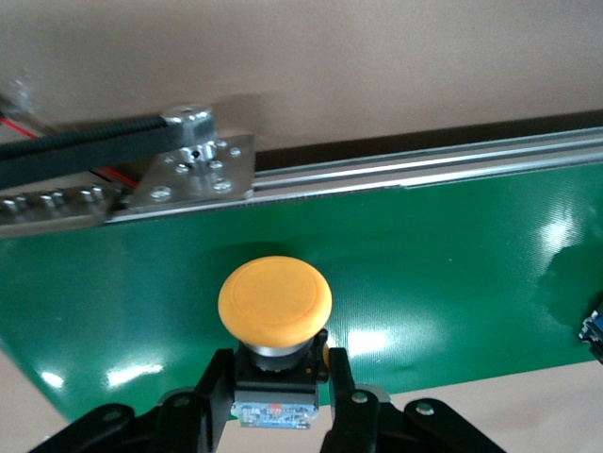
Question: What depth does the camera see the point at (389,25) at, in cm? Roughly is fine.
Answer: The camera is separated from the point at (389,25) by 17 cm.

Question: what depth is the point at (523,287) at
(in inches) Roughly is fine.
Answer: The point at (523,287) has a depth from the camera of 7 in.

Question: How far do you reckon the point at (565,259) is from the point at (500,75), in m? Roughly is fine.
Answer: The estimated distance from the point at (500,75) to the point at (565,259) is 0.10 m.

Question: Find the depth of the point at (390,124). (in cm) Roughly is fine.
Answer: Relative to the camera, the point at (390,124) sits at a depth of 20 cm.

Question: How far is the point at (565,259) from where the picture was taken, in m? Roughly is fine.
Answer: The distance from the camera to the point at (565,259) is 0.18 m.

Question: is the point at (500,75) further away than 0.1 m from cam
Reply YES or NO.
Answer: YES

